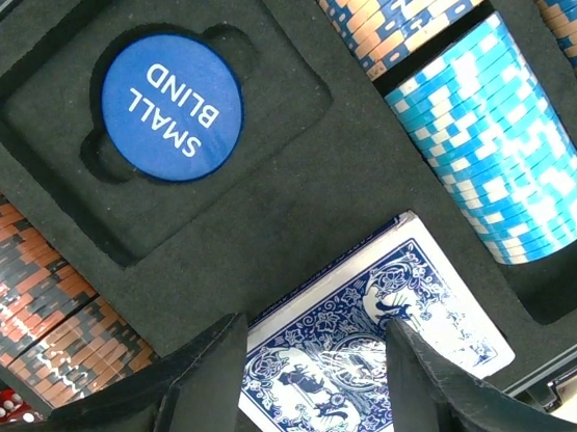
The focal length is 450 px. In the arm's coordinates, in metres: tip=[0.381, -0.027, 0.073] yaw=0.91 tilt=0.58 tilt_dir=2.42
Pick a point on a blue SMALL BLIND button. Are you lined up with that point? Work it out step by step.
Blue SMALL BLIND button: pixel (172, 106)
Spot straight below the gripper: (316, 321)
Offset right in the picture ≈ -0.049 m
Offset up in the picture ≈ 0.070 m
Picture right, in the arm's axes = (cos(yaw), sin(yaw)) = (cos(0.91), sin(0.91)) = (0.614, 0.790)
Picture up, in the arm's axes = (-sin(yaw), cos(yaw)) = (-0.790, 0.614)
Move = offset right · picture right + offset up · picture up = -0.049 · (0.614, 0.790) + 0.070 · (-0.790, 0.614) = (-0.085, 0.004) m
Target = tip + move = (0.381, -0.027) + (-0.085, 0.004) = (0.296, -0.023) m
Distance to move = √((-0.085)² + 0.004²) = 0.085 m
Lined up (within 0.02 m)? 0.085 ≥ 0.02, so no
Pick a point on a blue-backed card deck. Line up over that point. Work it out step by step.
Blue-backed card deck: pixel (315, 402)
Spot straight below the gripper: (316, 321)
Offset right in the picture ≈ 0.000 m
Offset up in the picture ≈ -0.032 m
Picture right, in the arm's axes = (cos(yaw), sin(yaw)) = (cos(0.91), sin(0.91)) = (0.614, 0.790)
Picture up, in the arm's axes = (-sin(yaw), cos(yaw)) = (-0.790, 0.614)
Move = offset right · picture right + offset up · picture up = 0.000 · (0.614, 0.790) + (-0.032) · (-0.790, 0.614) = (0.025, -0.020) m
Target = tip + move = (0.381, -0.027) + (0.025, -0.020) = (0.406, -0.047) m
Distance to move = √(0.025² + (-0.020)²) = 0.032 m
Already lined up (within 0.02 m)? 0.032 ≥ 0.02, so no
